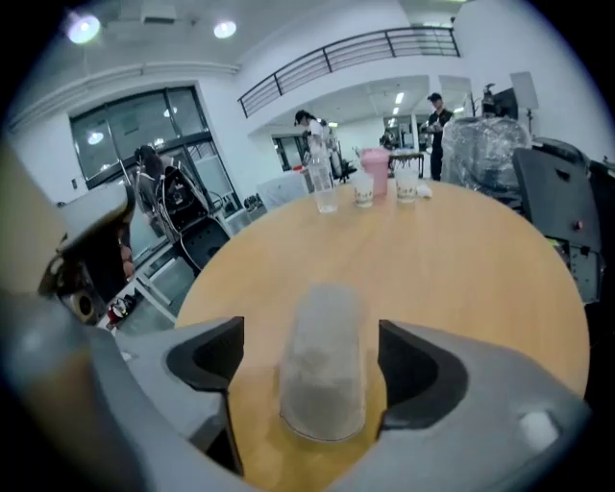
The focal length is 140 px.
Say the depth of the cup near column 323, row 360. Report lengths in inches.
5.0 in

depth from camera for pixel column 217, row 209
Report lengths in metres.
1.478 m

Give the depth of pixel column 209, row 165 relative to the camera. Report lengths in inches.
129.1 in

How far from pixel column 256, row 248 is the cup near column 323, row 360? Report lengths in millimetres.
330 mm

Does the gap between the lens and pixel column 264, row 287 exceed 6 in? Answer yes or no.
yes

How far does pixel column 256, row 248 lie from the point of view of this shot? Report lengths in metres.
0.392 m

